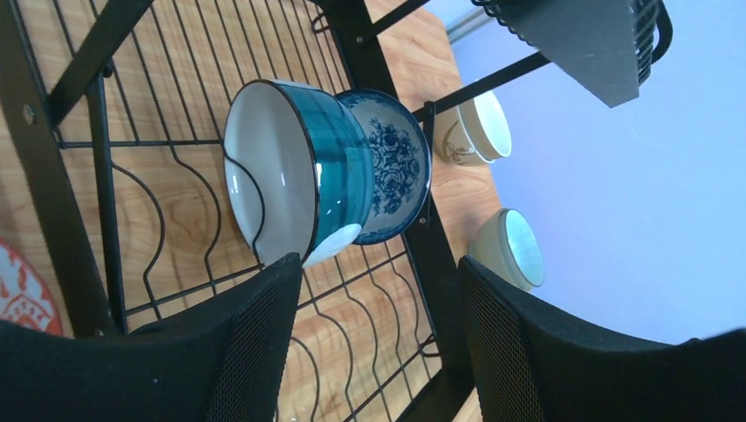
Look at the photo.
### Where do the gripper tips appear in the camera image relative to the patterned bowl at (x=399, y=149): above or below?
below

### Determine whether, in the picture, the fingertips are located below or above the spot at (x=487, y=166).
below

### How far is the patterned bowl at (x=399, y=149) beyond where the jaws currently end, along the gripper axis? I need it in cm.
15.9

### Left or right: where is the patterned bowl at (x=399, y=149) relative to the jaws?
right

